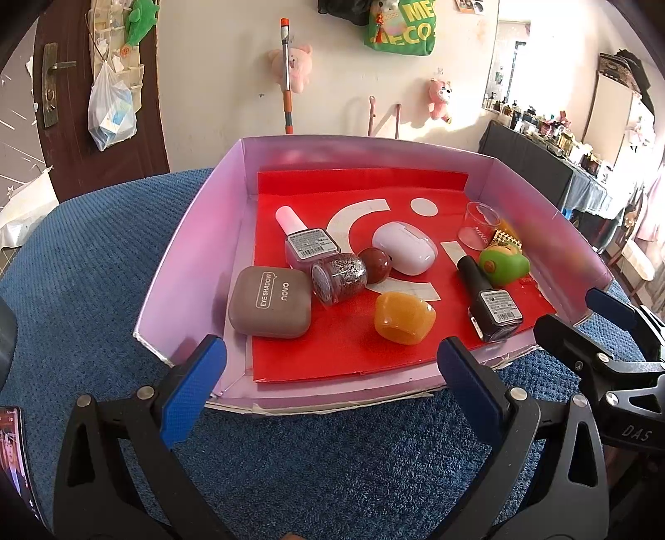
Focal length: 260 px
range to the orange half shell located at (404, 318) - 0.13 meters.
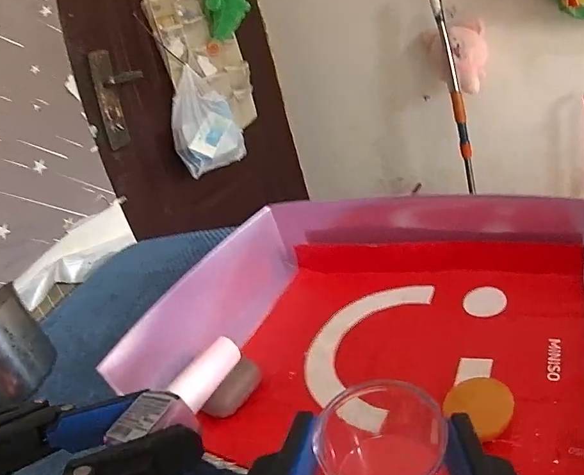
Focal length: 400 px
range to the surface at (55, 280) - 0.68 meters.
